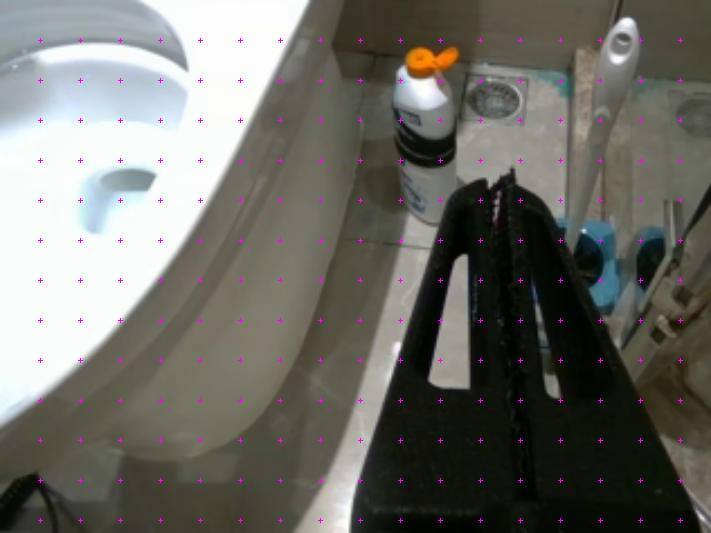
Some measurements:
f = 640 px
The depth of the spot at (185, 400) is 53.9 centimeters.
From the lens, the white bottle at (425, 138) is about 69.1 centimeters away.
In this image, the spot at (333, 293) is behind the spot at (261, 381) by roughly 13.7 centimeters.
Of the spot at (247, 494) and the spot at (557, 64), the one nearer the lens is the spot at (247, 494).
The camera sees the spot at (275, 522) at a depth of 66.7 centimeters.
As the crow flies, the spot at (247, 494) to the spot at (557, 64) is 75.4 centimeters.
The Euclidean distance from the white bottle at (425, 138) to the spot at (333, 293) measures 22.7 centimeters.
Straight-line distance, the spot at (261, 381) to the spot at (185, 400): 12.5 centimeters.
